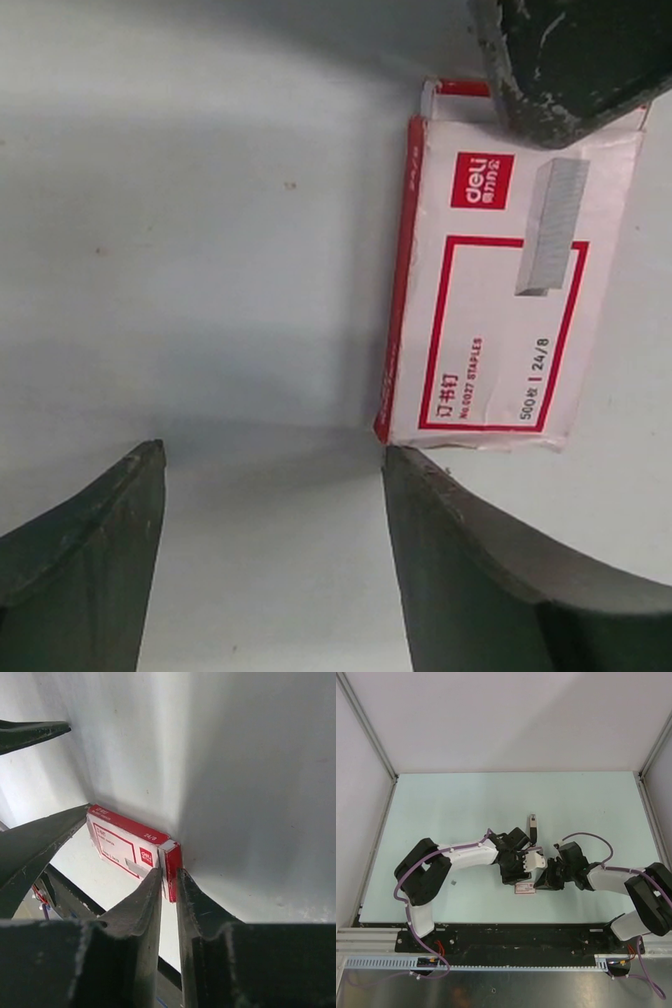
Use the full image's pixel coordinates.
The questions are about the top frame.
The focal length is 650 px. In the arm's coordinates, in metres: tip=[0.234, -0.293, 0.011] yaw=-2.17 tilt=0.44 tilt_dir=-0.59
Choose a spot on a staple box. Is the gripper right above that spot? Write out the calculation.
Staple box: at (499, 296)
Going straight down, the gripper lands at: (271, 403)
Offset right in the picture: about 0.044 m
Offset up in the picture: about 0.031 m
Picture right, in the arm's axes = (cos(yaw), sin(yaw)) = (cos(-2.17), sin(-2.17)) = (-0.564, -0.826)
Picture up, in the arm's axes = (-sin(yaw), cos(yaw)) = (0.826, -0.564)
Move = offset right * picture right + offset up * picture up = 0.044 * (-0.564, -0.826) + 0.031 * (0.826, -0.564) = (0.001, -0.054) m
Target = tip + move = (0.234, -0.293) + (0.001, -0.054) = (0.235, -0.347) m
Distance to move = sqrt(0.001^2 + (-0.054)^2) = 0.054 m
Lined up (within 0.02 m)? 0.054 >= 0.02, so no
